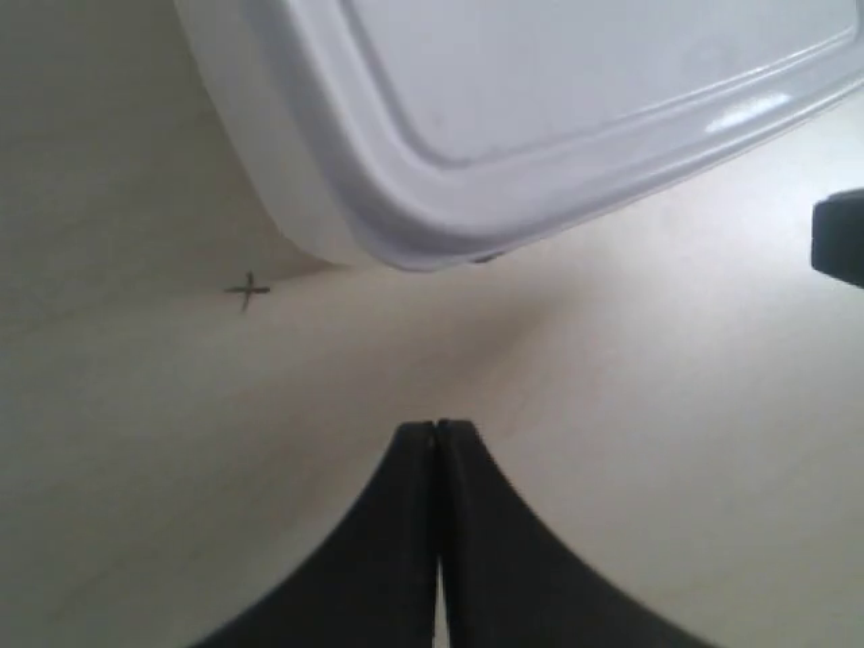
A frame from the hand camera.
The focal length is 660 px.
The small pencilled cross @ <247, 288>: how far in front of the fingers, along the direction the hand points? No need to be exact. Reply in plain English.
The gripper's remaining advance to be level with the small pencilled cross @ <247, 288> is 5 cm.

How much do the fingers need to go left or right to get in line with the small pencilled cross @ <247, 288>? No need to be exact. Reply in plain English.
The side offset from the fingertips to the small pencilled cross @ <247, 288> works out to 5 cm left.

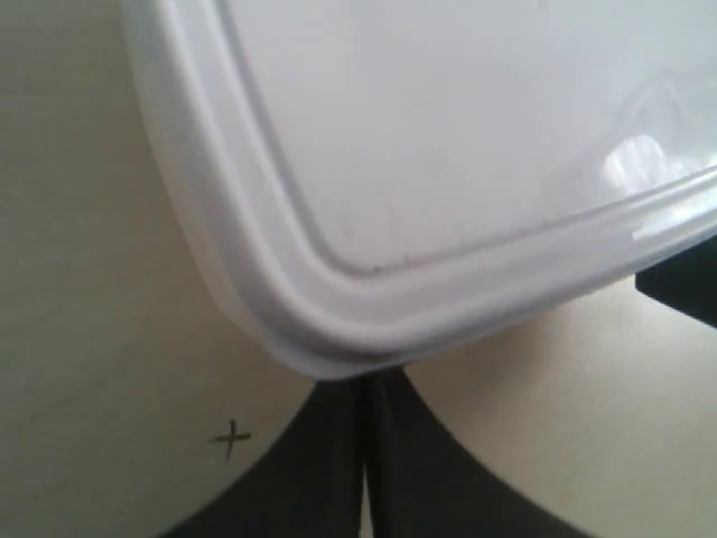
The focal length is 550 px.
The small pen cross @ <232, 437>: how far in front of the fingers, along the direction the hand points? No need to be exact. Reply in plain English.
The gripper's remaining advance to be level with the small pen cross @ <232, 437> is 2 cm.

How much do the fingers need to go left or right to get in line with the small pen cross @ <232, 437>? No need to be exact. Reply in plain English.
The side offset from the fingertips to the small pen cross @ <232, 437> works out to 3 cm left.

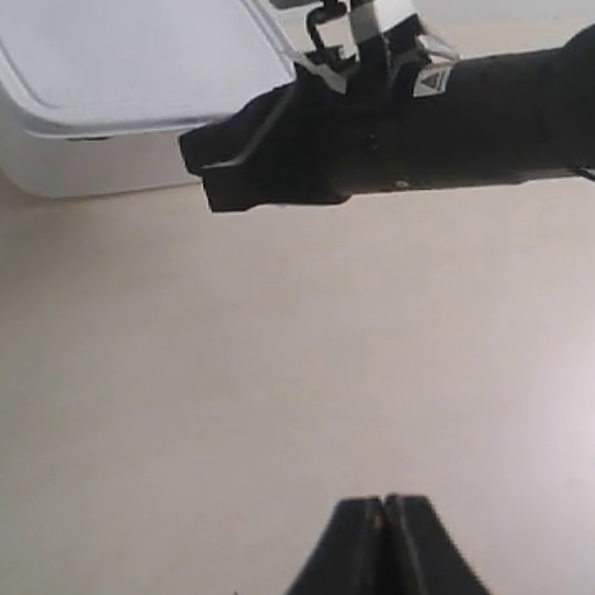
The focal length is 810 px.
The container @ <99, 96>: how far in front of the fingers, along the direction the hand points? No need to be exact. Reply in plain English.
The gripper's remaining advance to be level with the container @ <99, 96> is 35 cm.

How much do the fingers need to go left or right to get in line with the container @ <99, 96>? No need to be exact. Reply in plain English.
The side offset from the fingertips to the container @ <99, 96> works out to 15 cm left.

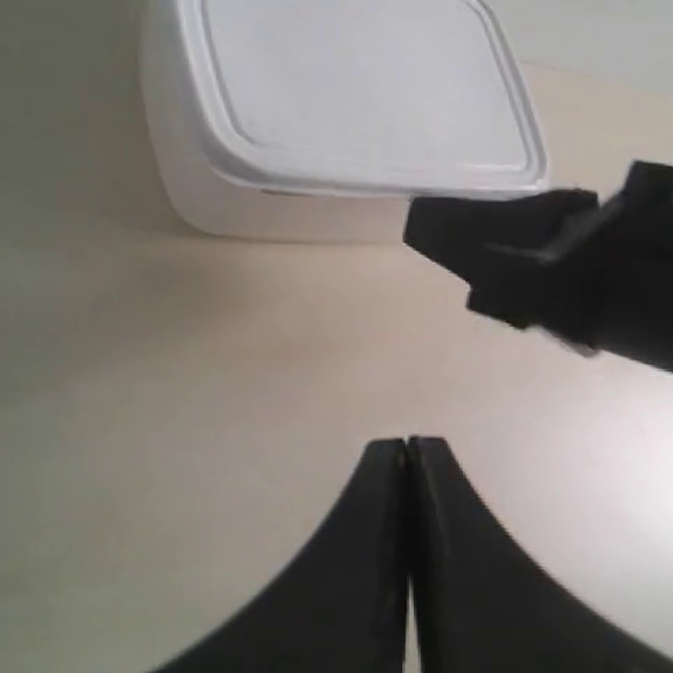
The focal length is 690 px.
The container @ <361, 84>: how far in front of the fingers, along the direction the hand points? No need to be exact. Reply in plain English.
The gripper's remaining advance to be level with the container @ <361, 84> is 22 cm.

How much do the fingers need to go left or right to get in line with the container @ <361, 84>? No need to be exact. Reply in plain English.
The side offset from the fingertips to the container @ <361, 84> works out to 2 cm left.

